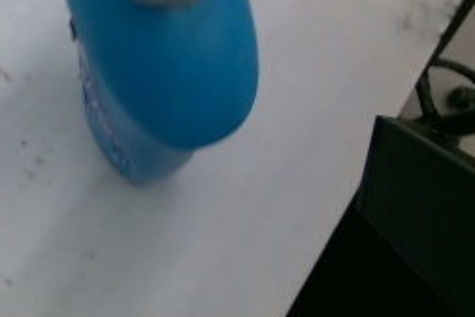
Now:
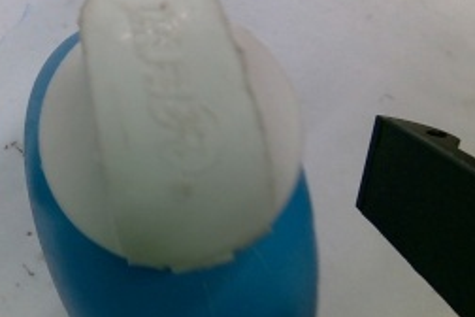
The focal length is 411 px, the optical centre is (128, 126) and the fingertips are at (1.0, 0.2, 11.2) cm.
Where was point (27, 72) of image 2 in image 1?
[1, 7]
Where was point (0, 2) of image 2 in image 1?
out of view
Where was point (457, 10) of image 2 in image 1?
out of view
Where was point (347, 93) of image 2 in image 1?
[270, 1]
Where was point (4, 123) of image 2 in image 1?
out of view
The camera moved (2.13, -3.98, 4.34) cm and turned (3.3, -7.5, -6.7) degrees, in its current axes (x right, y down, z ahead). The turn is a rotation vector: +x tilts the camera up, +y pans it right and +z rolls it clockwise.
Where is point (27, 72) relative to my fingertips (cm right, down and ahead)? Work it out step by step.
In image 1: (1, 7)
Lens distortion: small
With the camera's turn undone = (1, 7) rotated by (-3.3, 7.5, 6.7) degrees = (72, 25)
Shift in y = 25 - 72 = -47 px
Pixels from centre = 25 - 126 = -101 px
Depth = (focal length · move down - pixels from centre · move ahead) / shift = (411 · (-3.98) - (-101) · 4.34) / (-47) = (-1635.78 - (-438.34)) / (-47) = -1197.44 / (-47) = 25.5 cm
Right of the camera = (x - centre x) · depth / focal length = (27 - 128) · 25.5 / 411 = -6.3 cm
Down from the camera = (y - centre y) · depth / focal length = (72 - 126) · 25.5 / 411 = -3.4 cm
Offset = (right, down, depth) - fingertips = (-6.3, -3.4, 25.5) - (1.0, 0.2, 11.2) = (-7.3, -3.6, 14.3) cm
Between the fingers? no
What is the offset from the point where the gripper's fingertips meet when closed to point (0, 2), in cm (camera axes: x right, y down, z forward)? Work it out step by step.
In image 1: out of view, so can't triangulate
Estimated depth ≈ 27.0 cm
Right of the camera = (x - centre x) · depth / focal length = (0 - 128) · 27.0 / 411 = -8.4 cm
Down from the camera = (y - centre y) · depth / focal length = (2 - 126) · 27.0 / 411 = -8.1 cm
Offset = (right, down, depth) - fingertips = (-8.4, -8.1, 27.0) - (1.0, 0.2, 11.2) = (-9.4, -8.3, 15.8) cm
Between the fingers? no
